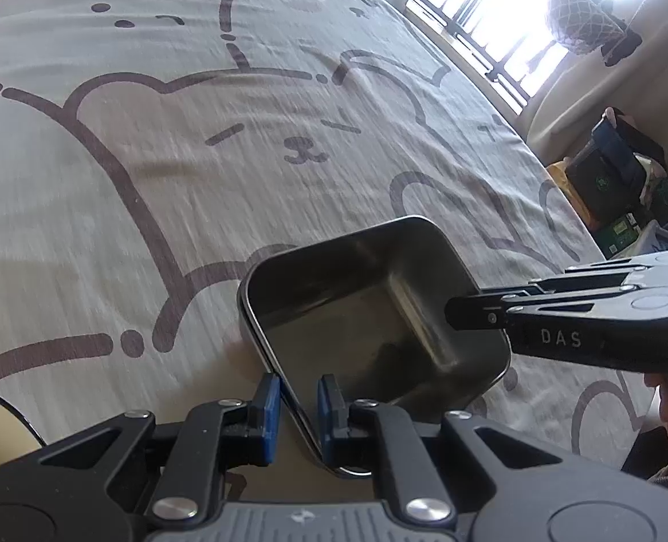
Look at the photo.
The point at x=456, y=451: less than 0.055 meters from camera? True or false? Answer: false
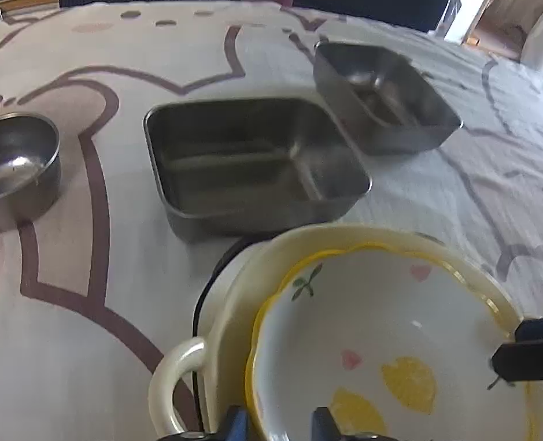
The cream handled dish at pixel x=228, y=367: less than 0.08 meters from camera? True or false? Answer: false
